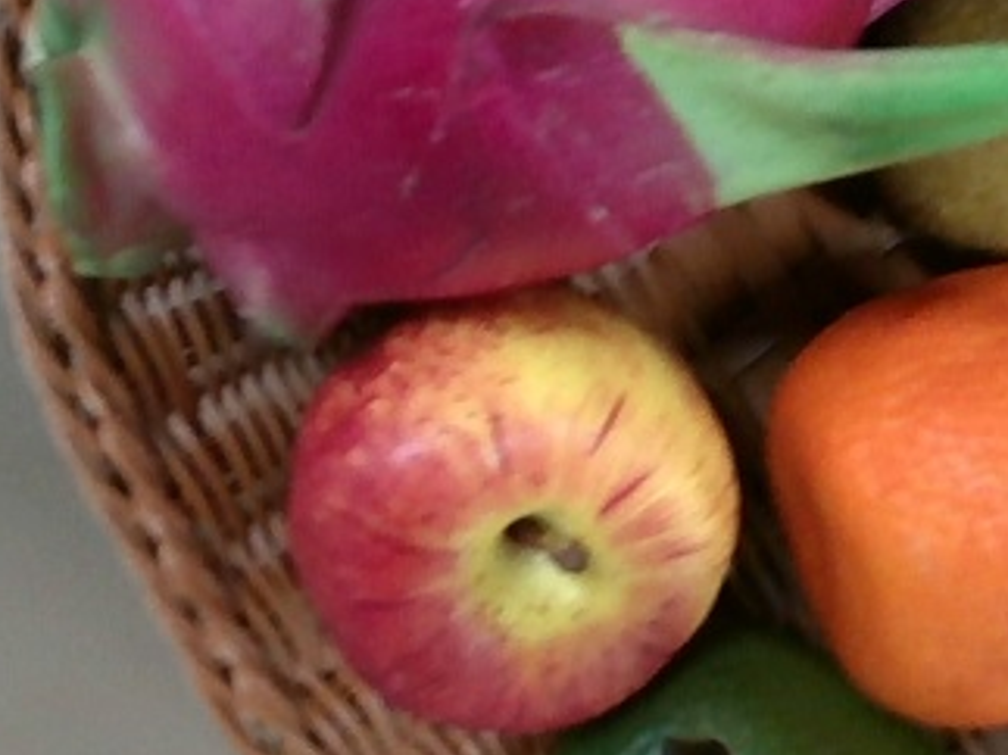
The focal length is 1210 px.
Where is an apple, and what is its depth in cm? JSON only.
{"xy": [510, 513], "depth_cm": 17.0}
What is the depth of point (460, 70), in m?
0.129
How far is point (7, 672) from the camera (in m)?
0.281
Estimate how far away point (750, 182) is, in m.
0.141
